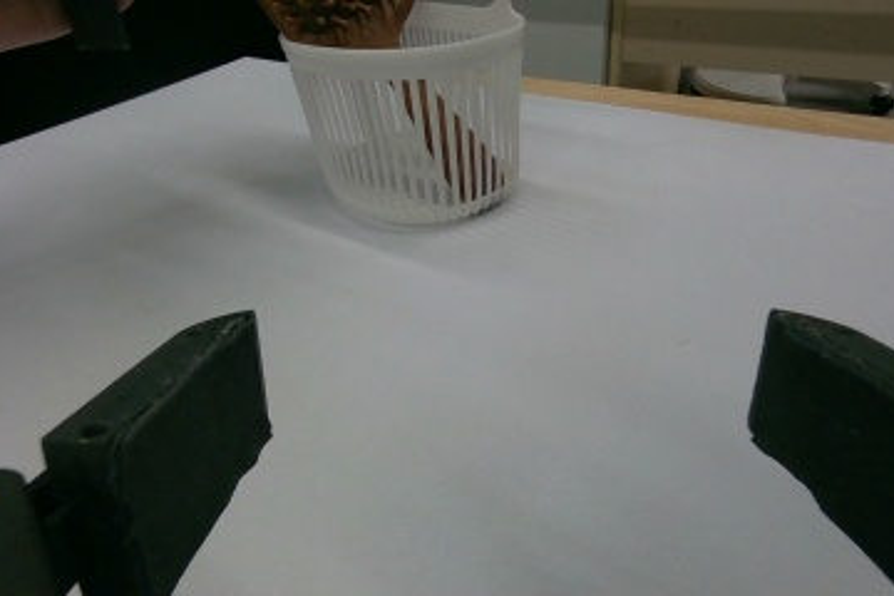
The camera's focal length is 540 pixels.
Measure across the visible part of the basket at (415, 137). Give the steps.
True size ≈ 11.6 cm
Opposite edges: (314, 143), (521, 90)
Size in the image = sqrt((521 - 314)^2 + (143 - 90)^2) = 214 px
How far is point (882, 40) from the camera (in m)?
1.08
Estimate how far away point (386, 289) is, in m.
0.27
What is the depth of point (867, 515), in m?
0.07
